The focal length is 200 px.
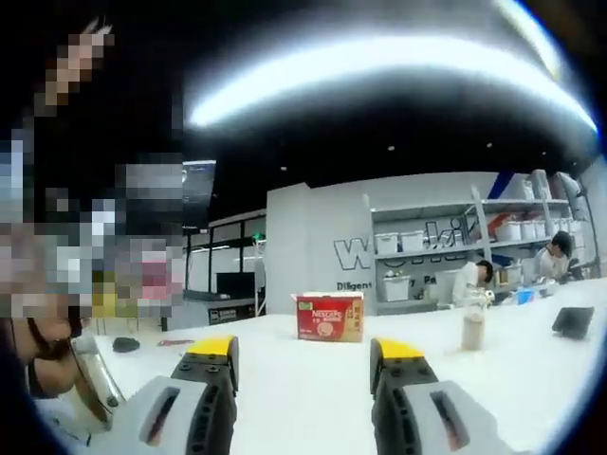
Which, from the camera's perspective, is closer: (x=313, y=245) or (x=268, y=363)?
(x=268, y=363)

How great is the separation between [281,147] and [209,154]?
3.241 feet

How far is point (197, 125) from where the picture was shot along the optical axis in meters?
1.73

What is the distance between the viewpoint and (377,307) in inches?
80.62

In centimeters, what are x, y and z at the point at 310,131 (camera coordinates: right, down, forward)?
(6.8, -134.4, 208.7)

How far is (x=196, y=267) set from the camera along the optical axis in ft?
15.37

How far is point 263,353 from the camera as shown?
54.5cm

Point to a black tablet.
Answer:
(572, 323)

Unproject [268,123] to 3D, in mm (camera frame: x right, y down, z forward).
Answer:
(-404, -1374, 1938)

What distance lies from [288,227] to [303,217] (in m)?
0.27

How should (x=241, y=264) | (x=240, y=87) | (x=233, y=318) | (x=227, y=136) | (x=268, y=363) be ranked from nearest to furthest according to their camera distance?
(x=268, y=363)
(x=240, y=87)
(x=227, y=136)
(x=233, y=318)
(x=241, y=264)

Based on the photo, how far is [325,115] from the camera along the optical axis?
6.037 ft

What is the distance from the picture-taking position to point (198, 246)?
4798 millimetres

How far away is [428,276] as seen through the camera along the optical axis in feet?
7.88

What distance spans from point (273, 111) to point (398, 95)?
1323 mm

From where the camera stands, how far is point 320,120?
6.322 feet

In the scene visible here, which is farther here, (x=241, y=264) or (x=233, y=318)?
(x=241, y=264)

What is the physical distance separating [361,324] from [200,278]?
16.071ft
